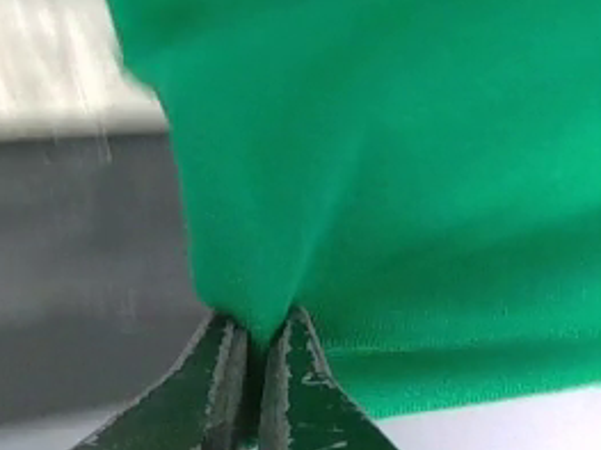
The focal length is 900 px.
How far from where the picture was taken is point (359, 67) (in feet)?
0.632

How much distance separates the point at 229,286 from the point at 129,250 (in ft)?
0.506

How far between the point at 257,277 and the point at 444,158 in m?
0.056

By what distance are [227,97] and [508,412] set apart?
0.297 metres

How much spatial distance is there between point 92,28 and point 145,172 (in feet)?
0.167

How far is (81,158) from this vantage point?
27.0 centimetres

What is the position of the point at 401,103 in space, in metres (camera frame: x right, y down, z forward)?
(0.021, -0.025, 0.186)

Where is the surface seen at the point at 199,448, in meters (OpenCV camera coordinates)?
(-0.010, 0.021, 0.086)

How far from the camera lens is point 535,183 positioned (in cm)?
18.8

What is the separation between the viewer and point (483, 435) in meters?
0.439

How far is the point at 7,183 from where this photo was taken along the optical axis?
0.873 feet

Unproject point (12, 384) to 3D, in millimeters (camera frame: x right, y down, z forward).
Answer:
(-99, 55, 308)

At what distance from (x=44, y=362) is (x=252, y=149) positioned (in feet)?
0.528

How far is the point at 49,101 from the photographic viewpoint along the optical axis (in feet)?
0.842

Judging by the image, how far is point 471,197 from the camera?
0.604ft

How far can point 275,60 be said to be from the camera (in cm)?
19.6

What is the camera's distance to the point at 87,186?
0.276 metres
